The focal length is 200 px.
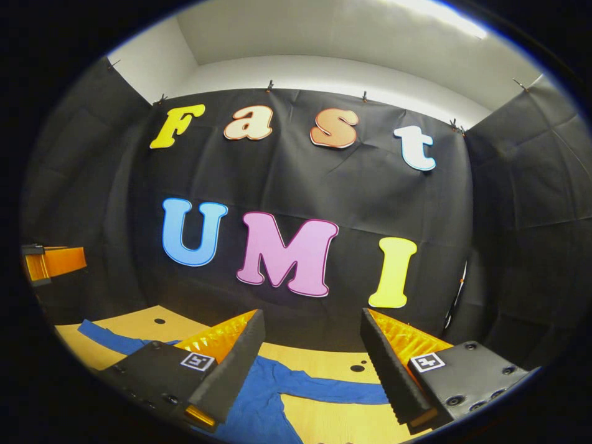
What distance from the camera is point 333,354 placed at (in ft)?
2.194

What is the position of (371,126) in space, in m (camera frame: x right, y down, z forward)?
(0.367, -0.541, 0.830)

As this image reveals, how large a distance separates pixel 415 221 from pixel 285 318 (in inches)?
27.69

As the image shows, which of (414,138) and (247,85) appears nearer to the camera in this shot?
(414,138)

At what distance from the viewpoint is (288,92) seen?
90.9 centimetres

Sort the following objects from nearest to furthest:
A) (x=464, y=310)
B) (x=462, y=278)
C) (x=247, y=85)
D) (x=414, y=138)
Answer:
(x=464, y=310)
(x=462, y=278)
(x=414, y=138)
(x=247, y=85)

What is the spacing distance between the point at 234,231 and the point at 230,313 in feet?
1.328

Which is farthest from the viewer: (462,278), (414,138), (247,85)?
(247,85)

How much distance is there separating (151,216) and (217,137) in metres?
0.545

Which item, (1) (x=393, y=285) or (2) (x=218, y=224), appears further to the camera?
(2) (x=218, y=224)

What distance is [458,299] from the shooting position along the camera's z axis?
24.93 inches

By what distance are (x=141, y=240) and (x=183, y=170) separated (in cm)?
45.3

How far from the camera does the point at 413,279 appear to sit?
0.678 m

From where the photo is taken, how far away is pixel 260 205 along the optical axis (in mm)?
772

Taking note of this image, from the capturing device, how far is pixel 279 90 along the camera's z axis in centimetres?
91.6

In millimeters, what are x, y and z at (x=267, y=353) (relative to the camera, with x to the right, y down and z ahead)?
(-126, 605, 640)

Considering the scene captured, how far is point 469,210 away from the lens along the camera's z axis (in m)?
0.717

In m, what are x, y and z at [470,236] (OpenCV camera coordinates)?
(0.854, 0.074, 0.692)

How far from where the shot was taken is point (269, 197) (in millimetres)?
774

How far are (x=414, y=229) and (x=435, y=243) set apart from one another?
0.133m

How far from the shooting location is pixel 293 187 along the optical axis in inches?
30.12

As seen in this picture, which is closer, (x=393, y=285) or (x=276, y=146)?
(x=393, y=285)

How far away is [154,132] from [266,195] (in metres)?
0.922
